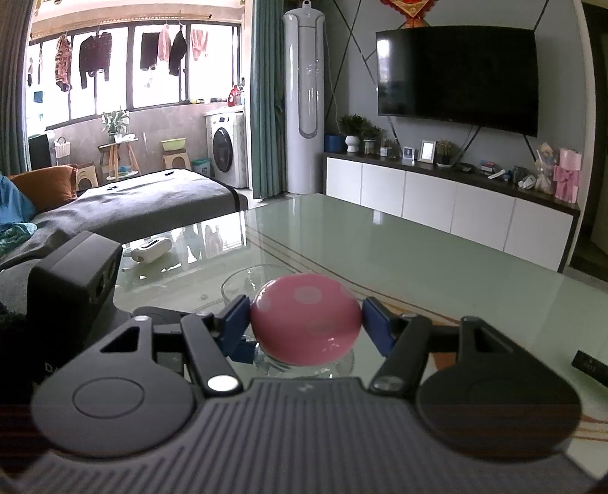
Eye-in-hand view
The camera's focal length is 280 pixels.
**Question:** Which of these two is further from the camera: the point at (165, 142), the point at (320, 75)?
**Answer:** point at (165, 142)

**Question:** Would you say the point at (84, 133) or the point at (390, 371) is farther from the camera?
**Answer:** point at (84, 133)

**Question:** What distance is the point at (342, 124) from the camera at? Answer in m. Number only.
**Answer:** 2.28

**Question:** I want to know how far the point at (371, 198) is from the camera. Answer in m. Number only.
**Answer:** 2.03

**Question:** What's the distance from my viewpoint to the point at (370, 123)? Answer in m. Number only.
**Answer:** 2.19

**Question:** The point at (371, 198) and the point at (165, 142): distance? Answer in m. Number only.
**Answer:** 2.38

**Question:** For the log: distance between the point at (320, 75) and the point at (342, 124)? Answer in m. Number only.
**Answer:** 0.48

